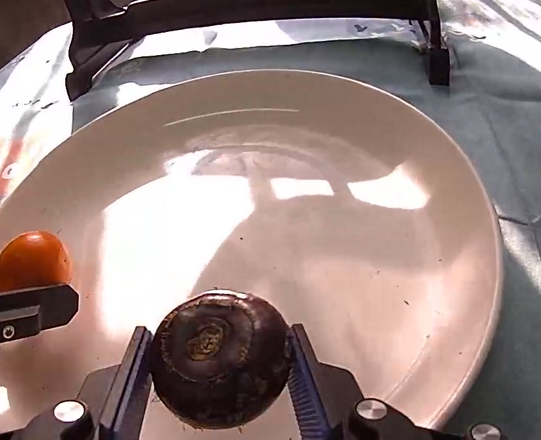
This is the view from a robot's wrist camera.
(1) closest to cam between point (471, 403) and point (356, 193)?
Solution: point (471, 403)
(2) Okay, how far behind point (529, 251) does point (79, 94) sit in cm?
Solution: 19
(3) Ranking point (214, 409) and point (485, 243) by distance from the camera, which comes out farther?
Solution: point (485, 243)
(4) Point (303, 347) is less than 8 centimetres from camera, true?
Solution: No.
